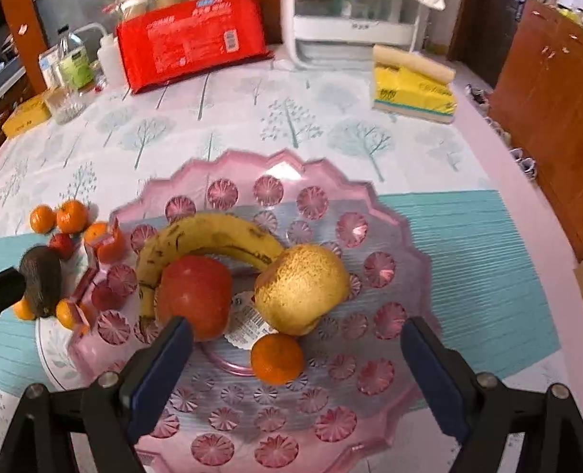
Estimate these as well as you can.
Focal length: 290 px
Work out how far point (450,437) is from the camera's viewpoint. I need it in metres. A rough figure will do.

I'd estimate 0.18 metres.

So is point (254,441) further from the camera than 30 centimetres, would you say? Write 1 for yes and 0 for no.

0

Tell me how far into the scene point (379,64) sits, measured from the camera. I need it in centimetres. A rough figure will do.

Close to 41 centimetres.

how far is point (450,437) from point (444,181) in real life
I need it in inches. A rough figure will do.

Around 12 inches, point to point.

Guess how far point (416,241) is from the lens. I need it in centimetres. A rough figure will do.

Approximately 29 centimetres.

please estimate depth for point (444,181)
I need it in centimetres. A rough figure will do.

The camera is 34 centimetres from point (444,181).

